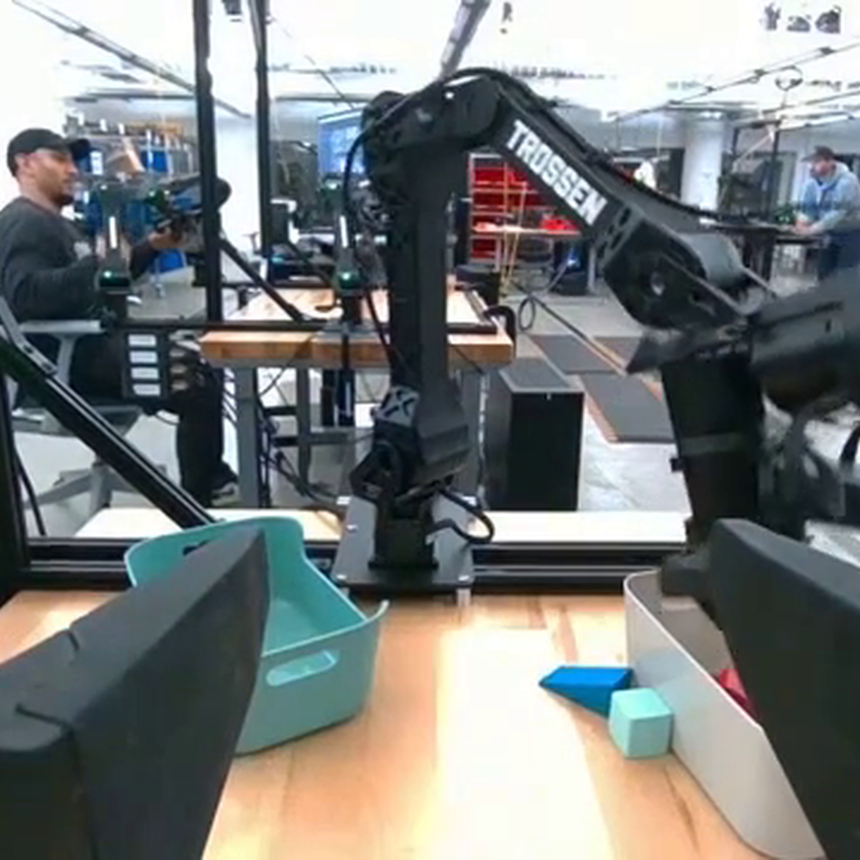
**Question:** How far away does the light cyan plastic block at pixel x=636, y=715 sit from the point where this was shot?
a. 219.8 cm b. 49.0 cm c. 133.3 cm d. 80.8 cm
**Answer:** b.

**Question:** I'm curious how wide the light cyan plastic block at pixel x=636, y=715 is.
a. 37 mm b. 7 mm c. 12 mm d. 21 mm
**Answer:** a.

